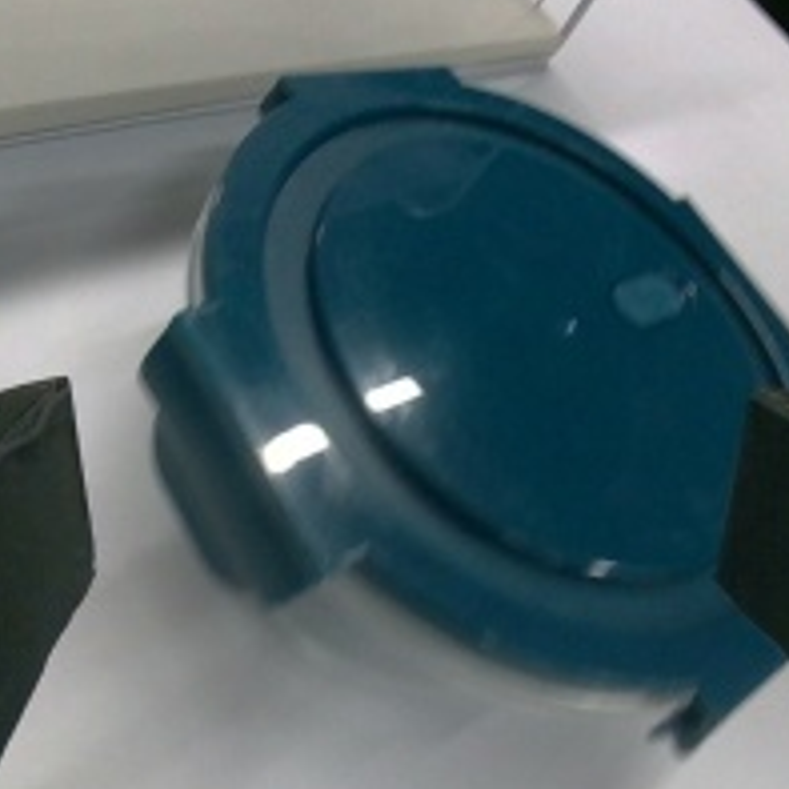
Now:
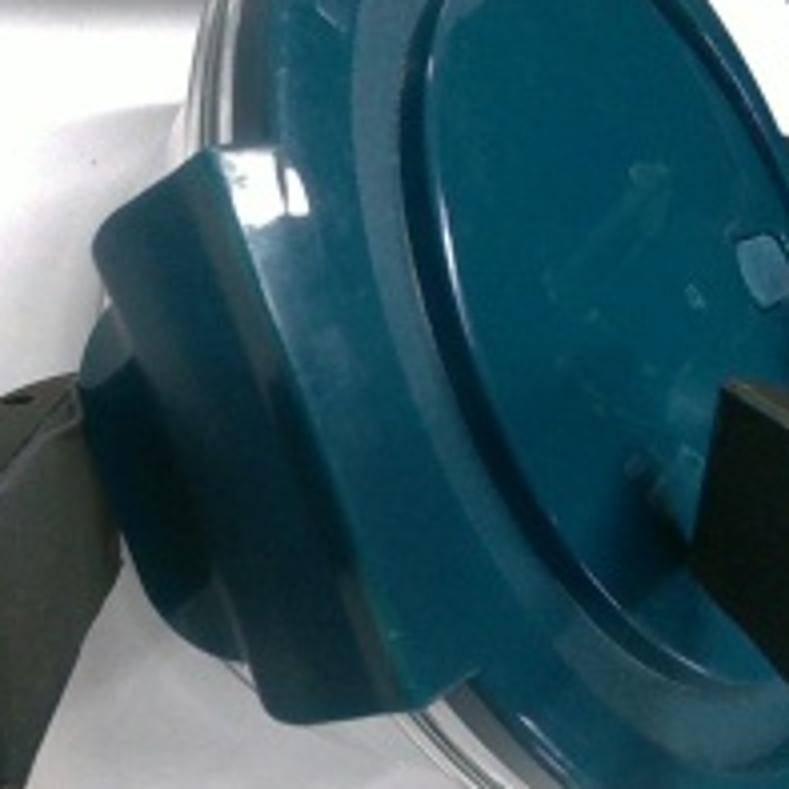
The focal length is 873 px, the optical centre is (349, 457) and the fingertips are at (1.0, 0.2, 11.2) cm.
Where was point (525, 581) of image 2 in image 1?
[433, 525]
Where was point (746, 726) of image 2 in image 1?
[659, 612]
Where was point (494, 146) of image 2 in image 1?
[375, 278]
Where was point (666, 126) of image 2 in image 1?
[532, 221]
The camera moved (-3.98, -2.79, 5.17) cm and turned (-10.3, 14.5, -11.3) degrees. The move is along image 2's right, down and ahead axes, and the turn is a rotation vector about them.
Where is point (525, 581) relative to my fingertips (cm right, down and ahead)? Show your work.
Same point in image 1: (433, 525)
Lens distortion: small
With the camera's turn undone = (433, 525) rotated by (10.3, -14.5, 11.3) degrees = (212, 361)
Shift in x = 212 - 525 = -313 px
Pixels from centre = 212 - 349 = -137 px
Depth = (focal length × move right - pixels from centre × move ahead) / shift = (873 × (-3.98) - (-137) × 5.17) / (-313) = (-3474.54 - (-708.29)) / (-313) = -2766.25 / (-313) = 8.8 cm
Right of the camera = (x - centre x) × depth / focal length = (525 - 349) × 8.8 / 873 = 1.8 cm
Down from the camera = (y - centre y) × depth / focal length = (581 - 457) × 8.8 / 873 = 1.2 cm
Offset = (right, down, depth) - fingertips = (1.8, 1.2, 8.8) - (1.0, 0.2, 11.2) = (0.8, 1.0, -2.4) cm
Between the fingers? maybe
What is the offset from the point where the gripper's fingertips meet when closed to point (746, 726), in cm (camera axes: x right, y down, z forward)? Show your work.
Same point in image 1: (659, 612)
Lens distortion: small
With the camera's turn undone = (659, 612) rotated by (10.3, -14.5, 11.3) degrees = (405, 483)
Shift in x = 405 - 746 = -341 px
Pixels from centre = 405 - 349 = 56 px
Depth = (focal length × move right - pixels from centre × move ahead) / shift = (873 × (-3.98) - 56 × 5.17) / (-341) = (-3474.54 - 289.52) / (-341) = -3764.06 / (-341) = 11.0 cm
Right of the camera = (x - centre x) × depth / focal length = (746 - 349) × 11.0 / 873 = 5.0 cm
Down from the camera = (y - centre y) × depth / focal length = (726 - 457) × 11.0 / 873 = 3.4 cm
Offset = (right, down, depth) - fingertips = (5.0, 3.4, 11.0) - (1.0, 0.2, 11.2) = (4.0, 3.2, -0.2) cm
Between the fingers? no
